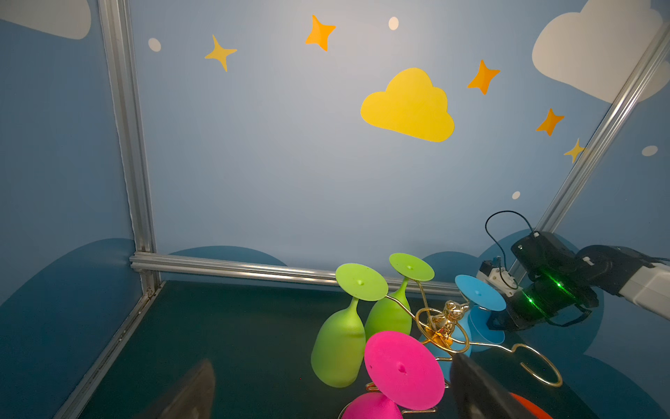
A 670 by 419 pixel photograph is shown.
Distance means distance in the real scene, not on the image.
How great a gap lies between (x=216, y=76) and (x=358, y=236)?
0.497 meters

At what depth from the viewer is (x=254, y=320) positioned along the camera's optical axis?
1.986 ft

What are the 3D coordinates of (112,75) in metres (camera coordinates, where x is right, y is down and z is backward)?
(-0.404, -0.274, -0.441)

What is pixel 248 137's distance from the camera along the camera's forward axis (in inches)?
21.10

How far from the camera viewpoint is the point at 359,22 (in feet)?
1.556

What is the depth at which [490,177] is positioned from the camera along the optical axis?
69.0cm

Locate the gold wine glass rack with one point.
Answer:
(440, 323)

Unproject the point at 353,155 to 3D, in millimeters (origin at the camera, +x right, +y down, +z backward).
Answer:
(58, -180, -595)

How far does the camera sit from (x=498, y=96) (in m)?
0.588

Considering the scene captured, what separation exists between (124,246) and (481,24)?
0.923 meters

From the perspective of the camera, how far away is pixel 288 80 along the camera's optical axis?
1.638 feet

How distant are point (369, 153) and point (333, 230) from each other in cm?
22.1

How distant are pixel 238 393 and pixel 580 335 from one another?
94.5cm

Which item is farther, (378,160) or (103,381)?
(378,160)

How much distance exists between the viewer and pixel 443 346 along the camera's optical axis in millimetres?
290

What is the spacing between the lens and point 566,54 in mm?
570

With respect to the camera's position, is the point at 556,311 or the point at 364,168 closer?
the point at 556,311

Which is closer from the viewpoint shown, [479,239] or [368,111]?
[368,111]
